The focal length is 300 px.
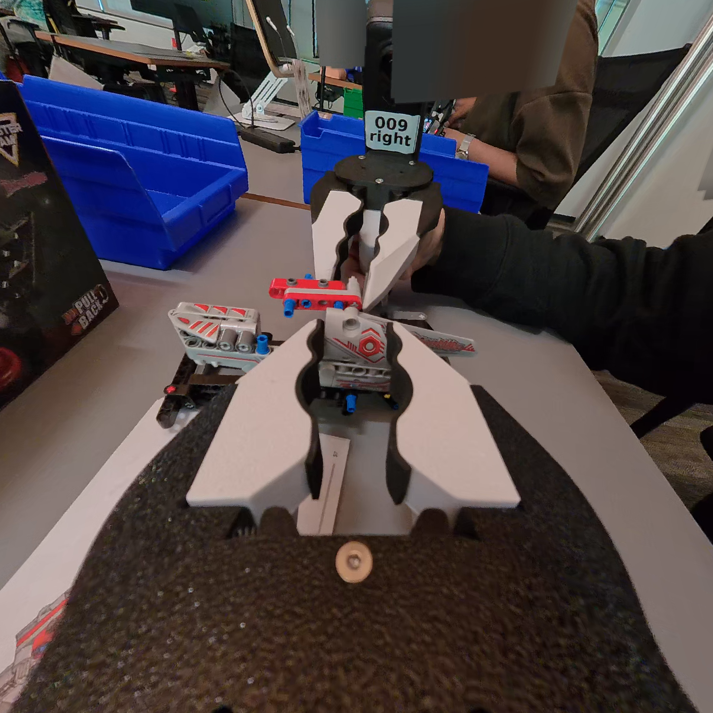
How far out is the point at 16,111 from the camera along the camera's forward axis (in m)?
0.157

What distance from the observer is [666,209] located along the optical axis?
8.187ft

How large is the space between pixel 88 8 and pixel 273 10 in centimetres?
674.1

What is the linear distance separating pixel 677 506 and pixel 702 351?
0.481 ft

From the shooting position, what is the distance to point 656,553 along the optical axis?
0.576ft

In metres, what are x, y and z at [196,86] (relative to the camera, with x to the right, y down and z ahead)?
(-1.797, -3.032, 3.362)

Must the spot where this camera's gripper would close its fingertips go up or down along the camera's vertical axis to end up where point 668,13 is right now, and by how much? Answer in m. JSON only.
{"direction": "up", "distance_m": 2.683}

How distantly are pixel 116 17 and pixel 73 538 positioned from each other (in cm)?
758.8

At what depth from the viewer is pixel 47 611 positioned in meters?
0.119

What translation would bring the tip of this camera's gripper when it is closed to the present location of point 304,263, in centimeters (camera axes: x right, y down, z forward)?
(-6.1, -9.6, 20.1)

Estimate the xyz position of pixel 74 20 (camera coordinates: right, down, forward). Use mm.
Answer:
(-2448, -2920, 2600)

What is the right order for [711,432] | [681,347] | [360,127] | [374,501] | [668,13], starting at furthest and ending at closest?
[668,13]
[360,127]
[711,432]
[681,347]
[374,501]

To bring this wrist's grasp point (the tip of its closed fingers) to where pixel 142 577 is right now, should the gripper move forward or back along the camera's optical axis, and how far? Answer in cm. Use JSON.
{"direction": "back", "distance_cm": 10.1}

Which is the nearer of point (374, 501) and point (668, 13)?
point (374, 501)

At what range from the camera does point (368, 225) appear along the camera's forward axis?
23.4 centimetres

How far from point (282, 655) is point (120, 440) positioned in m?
0.183

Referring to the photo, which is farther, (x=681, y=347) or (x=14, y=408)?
(x=681, y=347)

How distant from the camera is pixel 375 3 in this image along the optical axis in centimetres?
16.2

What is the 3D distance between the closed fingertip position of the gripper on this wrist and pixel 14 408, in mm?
208

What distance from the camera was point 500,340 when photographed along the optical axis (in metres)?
0.305

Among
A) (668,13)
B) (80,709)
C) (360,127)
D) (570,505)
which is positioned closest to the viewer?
(80,709)

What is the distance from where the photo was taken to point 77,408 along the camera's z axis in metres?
0.183

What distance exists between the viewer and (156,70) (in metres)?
2.241

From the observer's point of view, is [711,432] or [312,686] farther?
[711,432]

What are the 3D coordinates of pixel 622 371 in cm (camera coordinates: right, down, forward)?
(27.8, 1.6, 31.2)

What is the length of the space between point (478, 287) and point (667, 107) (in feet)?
12.942

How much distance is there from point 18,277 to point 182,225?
5.51 inches
